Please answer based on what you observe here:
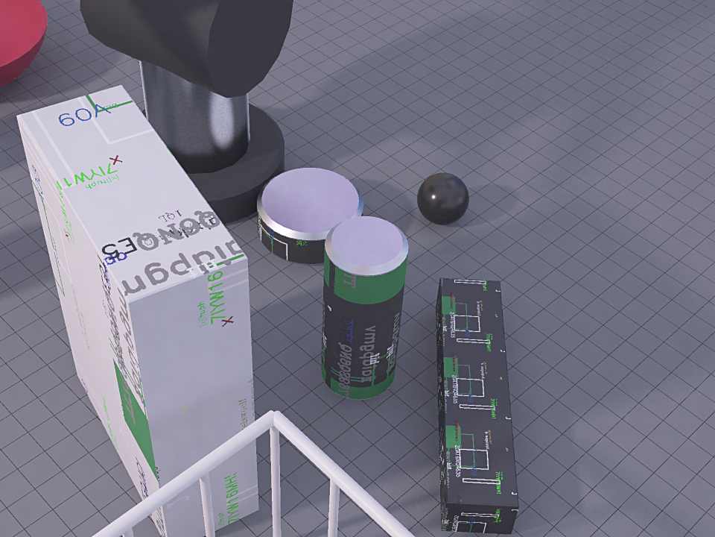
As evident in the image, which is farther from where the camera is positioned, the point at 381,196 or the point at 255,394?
the point at 381,196

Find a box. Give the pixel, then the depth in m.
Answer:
(474, 409), 0.698 m

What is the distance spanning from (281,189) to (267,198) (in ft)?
0.051

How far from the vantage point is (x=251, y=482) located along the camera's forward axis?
65.0 centimetres

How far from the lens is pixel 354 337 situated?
69.1 cm

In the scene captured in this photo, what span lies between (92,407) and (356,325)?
197 mm

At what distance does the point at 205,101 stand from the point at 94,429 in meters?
0.259

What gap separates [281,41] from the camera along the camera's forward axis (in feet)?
2.656

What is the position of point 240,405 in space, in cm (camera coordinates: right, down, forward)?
(-6.6, 7.7, 59.1)

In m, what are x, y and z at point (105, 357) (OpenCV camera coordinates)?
(-0.145, 0.051, 0.606)

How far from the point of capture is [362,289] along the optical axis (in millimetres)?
657

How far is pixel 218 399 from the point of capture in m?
0.576

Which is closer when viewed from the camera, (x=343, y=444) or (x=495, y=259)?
(x=343, y=444)

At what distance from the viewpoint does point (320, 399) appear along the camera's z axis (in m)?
0.742

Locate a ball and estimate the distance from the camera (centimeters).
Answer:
(442, 198), 84.2 centimeters

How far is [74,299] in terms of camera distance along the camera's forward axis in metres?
0.634

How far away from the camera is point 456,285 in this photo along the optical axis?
2.550 feet

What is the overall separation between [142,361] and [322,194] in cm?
34.5

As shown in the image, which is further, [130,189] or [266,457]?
[266,457]
